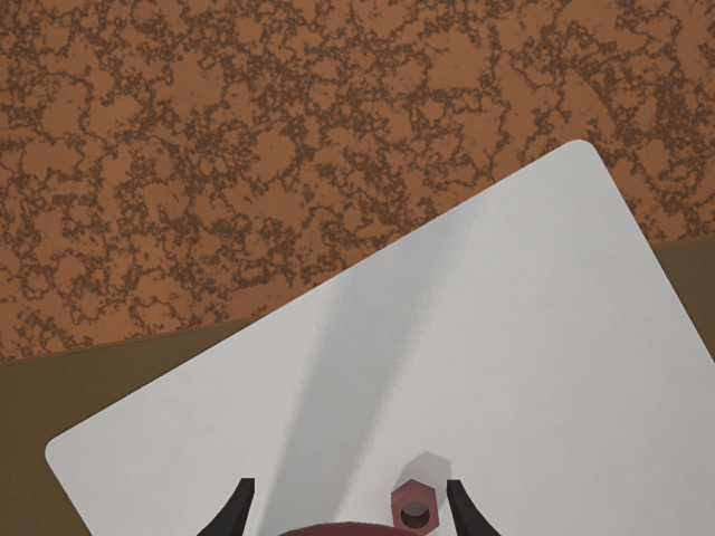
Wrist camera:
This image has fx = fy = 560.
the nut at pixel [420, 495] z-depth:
0.5 metres
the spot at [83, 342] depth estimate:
1.5 metres
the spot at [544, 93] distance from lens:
1.3 metres
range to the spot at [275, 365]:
0.5 metres
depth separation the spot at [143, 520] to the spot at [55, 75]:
0.9 metres
